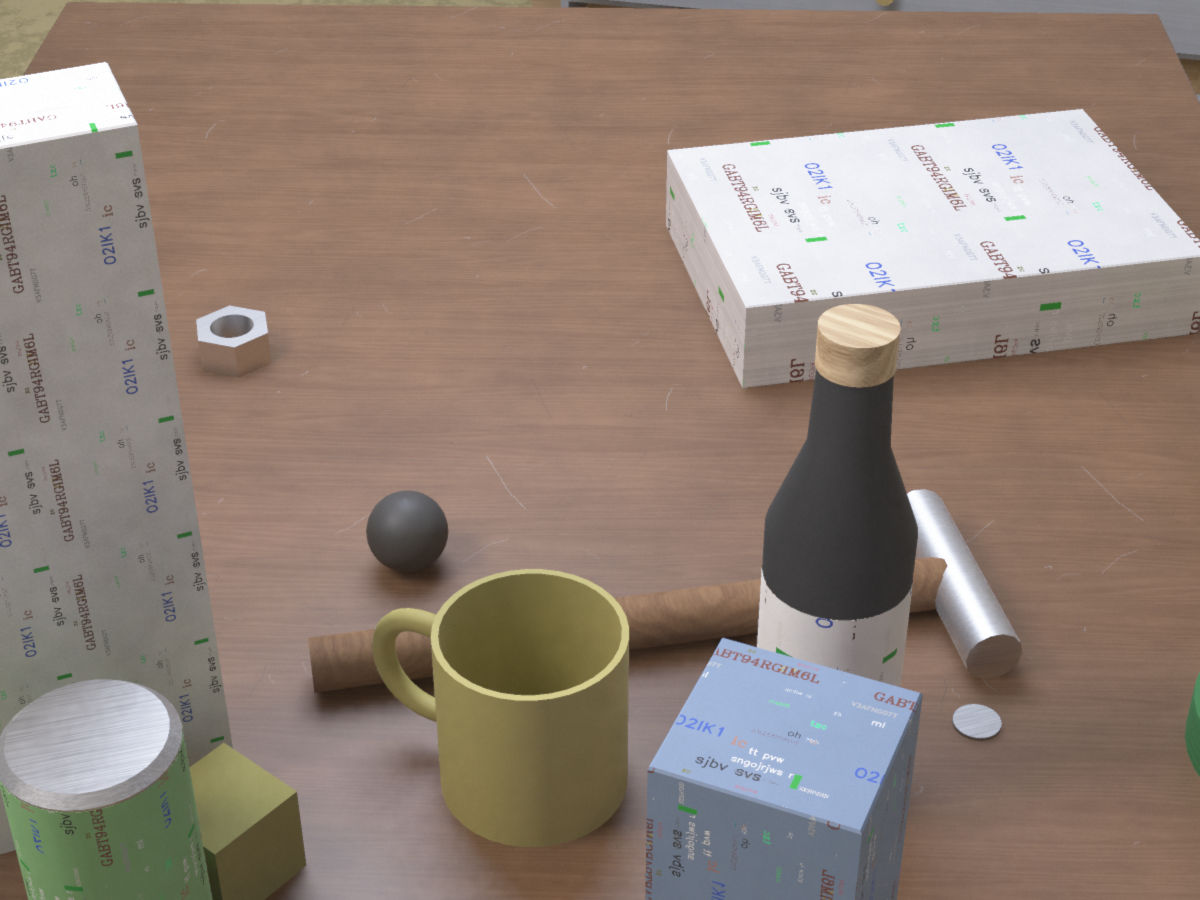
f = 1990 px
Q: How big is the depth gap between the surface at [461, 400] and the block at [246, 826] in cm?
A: 31.3 centimetres.
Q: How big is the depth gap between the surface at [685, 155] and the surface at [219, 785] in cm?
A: 41.2 centimetres.
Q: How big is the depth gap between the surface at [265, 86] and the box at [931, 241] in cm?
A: 28.3 centimetres.
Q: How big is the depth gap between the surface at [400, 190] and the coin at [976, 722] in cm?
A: 40.0 centimetres.
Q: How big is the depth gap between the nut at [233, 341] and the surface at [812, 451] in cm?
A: 35.3 centimetres.
